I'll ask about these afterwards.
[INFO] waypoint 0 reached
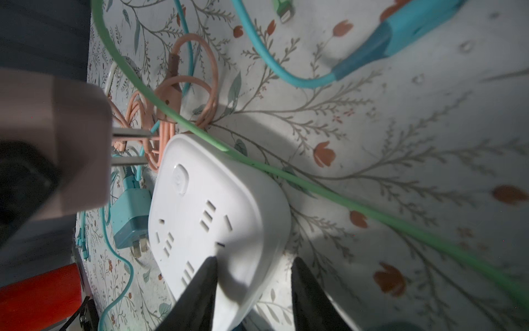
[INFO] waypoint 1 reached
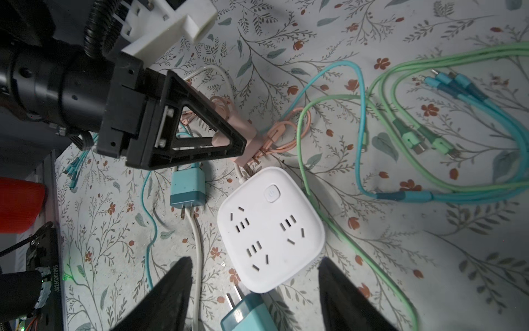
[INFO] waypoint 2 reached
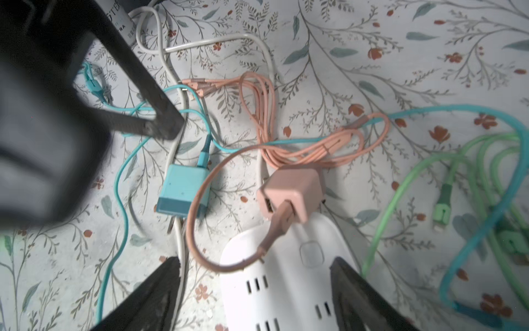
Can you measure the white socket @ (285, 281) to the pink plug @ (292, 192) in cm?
6.0 cm
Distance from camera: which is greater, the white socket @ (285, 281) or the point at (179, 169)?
The point at (179, 169)
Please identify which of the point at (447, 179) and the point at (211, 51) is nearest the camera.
The point at (447, 179)
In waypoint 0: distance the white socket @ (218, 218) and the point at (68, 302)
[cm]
56.5 cm
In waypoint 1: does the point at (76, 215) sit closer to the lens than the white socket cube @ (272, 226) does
No
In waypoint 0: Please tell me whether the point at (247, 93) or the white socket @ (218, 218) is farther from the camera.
The point at (247, 93)
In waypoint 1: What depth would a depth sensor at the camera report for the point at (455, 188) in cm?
16.1 cm
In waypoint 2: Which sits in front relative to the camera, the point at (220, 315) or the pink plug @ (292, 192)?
The pink plug @ (292, 192)
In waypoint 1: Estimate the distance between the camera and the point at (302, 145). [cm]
23.0 cm
